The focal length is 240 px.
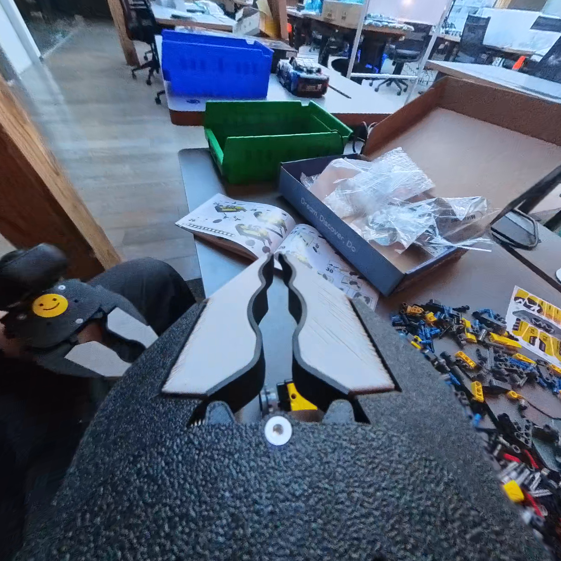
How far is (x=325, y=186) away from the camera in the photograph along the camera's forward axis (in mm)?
437

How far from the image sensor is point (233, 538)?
3.8 cm

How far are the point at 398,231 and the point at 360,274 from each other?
0.334 ft

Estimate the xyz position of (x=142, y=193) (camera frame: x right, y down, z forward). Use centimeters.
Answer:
(-94.9, -60.0, 161.8)

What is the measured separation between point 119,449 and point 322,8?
13.765 feet

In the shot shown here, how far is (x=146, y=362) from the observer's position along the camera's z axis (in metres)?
0.07

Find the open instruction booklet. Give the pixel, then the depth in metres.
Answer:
(242, 224), 0.405 metres

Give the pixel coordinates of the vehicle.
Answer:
[291, 394]

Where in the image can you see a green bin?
(273, 145)

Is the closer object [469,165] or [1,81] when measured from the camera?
[469,165]

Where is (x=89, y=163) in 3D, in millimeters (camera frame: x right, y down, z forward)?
(-1458, -893, 1800)

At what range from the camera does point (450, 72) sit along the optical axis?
162.4 centimetres

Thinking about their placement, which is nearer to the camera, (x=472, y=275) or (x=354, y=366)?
(x=354, y=366)

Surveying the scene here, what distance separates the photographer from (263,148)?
0.47m

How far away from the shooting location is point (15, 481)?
230mm

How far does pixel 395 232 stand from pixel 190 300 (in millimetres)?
403

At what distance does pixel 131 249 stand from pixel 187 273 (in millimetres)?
362

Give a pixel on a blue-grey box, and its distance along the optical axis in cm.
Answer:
[327, 230], 41.2 cm

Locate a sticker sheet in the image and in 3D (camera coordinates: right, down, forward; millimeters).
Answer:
[537,321], at (397, 64, 364)

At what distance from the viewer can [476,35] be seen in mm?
3140

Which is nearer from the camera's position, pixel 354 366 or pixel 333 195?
pixel 354 366

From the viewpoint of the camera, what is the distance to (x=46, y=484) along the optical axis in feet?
0.81

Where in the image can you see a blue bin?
(212, 67)
